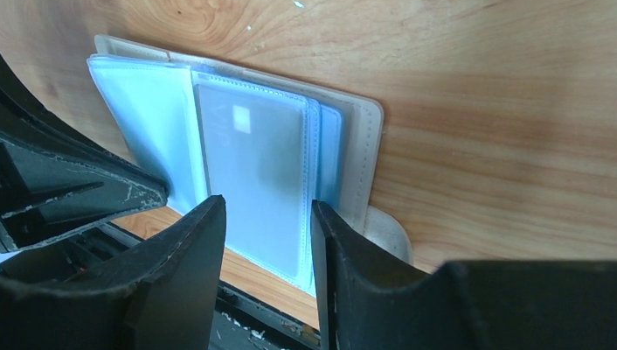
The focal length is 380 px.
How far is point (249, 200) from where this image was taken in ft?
0.58

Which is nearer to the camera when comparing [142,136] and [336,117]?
[336,117]

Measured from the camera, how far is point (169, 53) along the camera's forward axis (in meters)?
0.17

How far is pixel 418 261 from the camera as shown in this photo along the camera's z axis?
14.4 centimetres

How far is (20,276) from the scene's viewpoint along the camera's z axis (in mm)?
349

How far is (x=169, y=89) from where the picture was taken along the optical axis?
0.554ft

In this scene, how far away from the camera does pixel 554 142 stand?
10.1 cm

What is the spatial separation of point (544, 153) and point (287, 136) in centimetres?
8.3

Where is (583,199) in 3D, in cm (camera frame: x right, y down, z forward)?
(7.2, 0.6, 10.4)

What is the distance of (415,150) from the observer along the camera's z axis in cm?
12.4

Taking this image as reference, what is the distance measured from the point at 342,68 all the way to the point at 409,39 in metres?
0.02

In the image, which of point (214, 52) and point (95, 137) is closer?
point (214, 52)

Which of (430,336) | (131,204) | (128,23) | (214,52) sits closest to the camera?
(430,336)

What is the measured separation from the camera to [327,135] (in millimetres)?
135

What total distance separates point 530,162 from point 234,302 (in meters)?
0.21

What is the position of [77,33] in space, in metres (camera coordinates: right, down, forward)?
(-0.138, -0.085, 0.210)

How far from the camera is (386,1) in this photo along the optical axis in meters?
0.11

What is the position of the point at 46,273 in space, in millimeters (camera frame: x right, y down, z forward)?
(-267, 100, 365)

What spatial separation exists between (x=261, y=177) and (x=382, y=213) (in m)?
0.05

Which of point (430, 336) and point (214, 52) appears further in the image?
point (214, 52)

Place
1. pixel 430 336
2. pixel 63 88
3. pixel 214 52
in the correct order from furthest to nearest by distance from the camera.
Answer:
1. pixel 63 88
2. pixel 214 52
3. pixel 430 336

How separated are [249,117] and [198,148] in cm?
4.2
